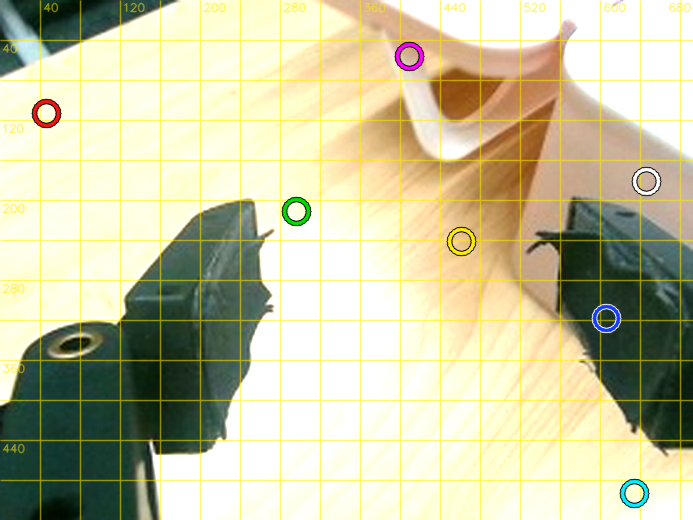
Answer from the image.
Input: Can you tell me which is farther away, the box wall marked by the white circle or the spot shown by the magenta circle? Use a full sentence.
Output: As for the box wall marked by the white circle and the spot shown by the magenta circle, the farther away is the spot shown by the magenta circle.
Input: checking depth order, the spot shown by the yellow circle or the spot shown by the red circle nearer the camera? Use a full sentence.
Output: In the depth comparison of the spot shown by the yellow circle and the spot shown by the red circle, the closer one is the spot shown by the yellow circle.
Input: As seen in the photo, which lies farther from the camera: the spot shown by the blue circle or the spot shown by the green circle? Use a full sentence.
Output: Comparing the spot shown by the green circle and the spot shown by the blue circle, the more distant object is the spot shown by the green circle.
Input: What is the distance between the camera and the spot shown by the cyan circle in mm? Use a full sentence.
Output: The distance from the camera to the spot shown by the cyan circle comes out to 219mm.
